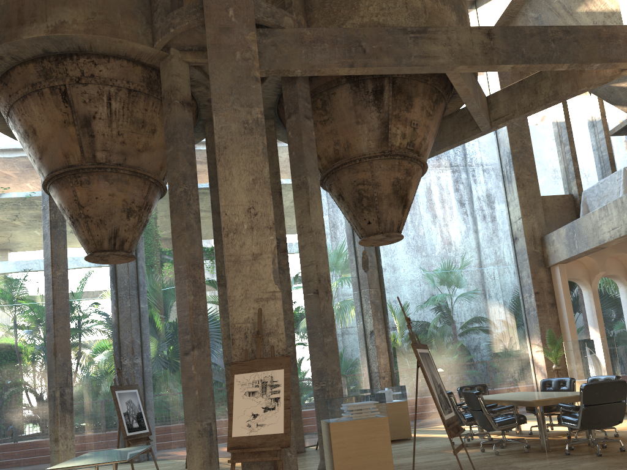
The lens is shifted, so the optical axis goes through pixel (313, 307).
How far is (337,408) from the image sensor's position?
53.3m

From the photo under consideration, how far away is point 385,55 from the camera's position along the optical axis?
7945 millimetres

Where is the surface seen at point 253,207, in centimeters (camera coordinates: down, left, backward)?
(-120, 71, -643)

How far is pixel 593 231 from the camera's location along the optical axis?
35.3ft

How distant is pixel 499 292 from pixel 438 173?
1357 centimetres

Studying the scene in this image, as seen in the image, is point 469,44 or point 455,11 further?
point 455,11

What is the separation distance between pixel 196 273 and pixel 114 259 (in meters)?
2.24

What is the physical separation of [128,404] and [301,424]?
308cm

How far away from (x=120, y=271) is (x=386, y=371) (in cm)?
622

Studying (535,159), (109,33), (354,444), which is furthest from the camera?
(535,159)

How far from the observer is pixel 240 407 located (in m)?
5.63

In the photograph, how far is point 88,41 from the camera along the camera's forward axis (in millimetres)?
7638

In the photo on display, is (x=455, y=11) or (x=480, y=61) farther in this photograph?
(x=455, y=11)

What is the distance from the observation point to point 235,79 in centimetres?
665

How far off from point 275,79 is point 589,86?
17.4ft

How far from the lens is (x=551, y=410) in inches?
338

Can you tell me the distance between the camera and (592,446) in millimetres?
6782

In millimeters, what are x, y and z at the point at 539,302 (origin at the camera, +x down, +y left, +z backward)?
(-117, -5166, -12319)

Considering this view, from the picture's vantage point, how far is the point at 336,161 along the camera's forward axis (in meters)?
9.30

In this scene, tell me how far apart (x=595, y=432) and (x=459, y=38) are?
6.45m

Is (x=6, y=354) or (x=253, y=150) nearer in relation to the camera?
(x=253, y=150)

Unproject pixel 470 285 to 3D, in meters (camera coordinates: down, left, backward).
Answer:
(-2.21, -15.58, -53.38)

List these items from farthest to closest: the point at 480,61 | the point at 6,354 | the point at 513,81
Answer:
the point at 6,354 → the point at 513,81 → the point at 480,61
